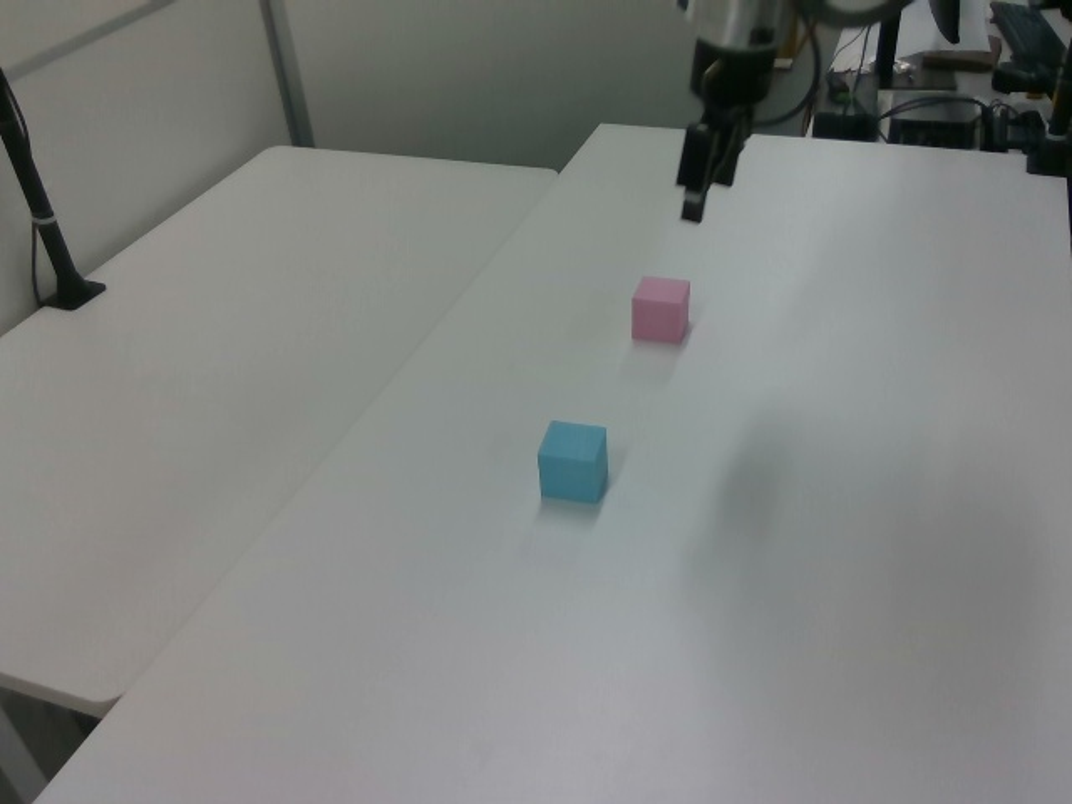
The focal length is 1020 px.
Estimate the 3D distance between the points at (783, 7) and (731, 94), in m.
0.086
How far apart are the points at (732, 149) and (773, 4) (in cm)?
18.9
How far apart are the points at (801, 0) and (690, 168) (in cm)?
20.4
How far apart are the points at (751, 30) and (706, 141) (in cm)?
10.2
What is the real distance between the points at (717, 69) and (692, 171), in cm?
9.9
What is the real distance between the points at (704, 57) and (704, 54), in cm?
0.3
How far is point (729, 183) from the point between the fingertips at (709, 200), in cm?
4.4
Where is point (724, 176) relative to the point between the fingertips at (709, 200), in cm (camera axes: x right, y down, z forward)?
2.0, -3.0, 2.6
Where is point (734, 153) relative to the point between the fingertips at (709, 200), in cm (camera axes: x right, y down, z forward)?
2.7, -5.0, 0.7
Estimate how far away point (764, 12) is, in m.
0.887
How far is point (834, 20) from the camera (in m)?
0.805
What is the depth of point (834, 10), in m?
0.791
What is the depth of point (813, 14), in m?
0.814
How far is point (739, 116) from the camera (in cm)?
99.3
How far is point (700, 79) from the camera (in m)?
0.948
